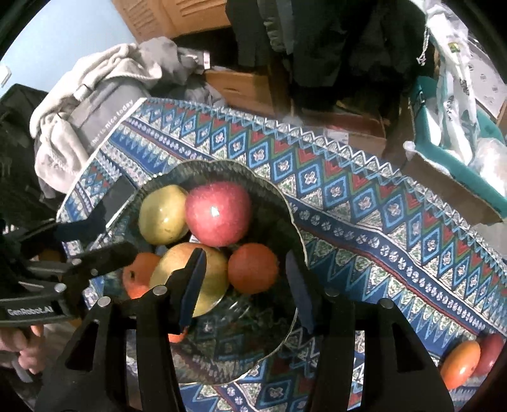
1. If this image loads line by line from the bottom up, which of the dark red apple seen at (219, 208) or the smaller orange seen at (252, 271) appears on screen first?
The smaller orange
2. Should a person facing the camera turn right to look at the patterned cloth seen at (379, 236)?
No
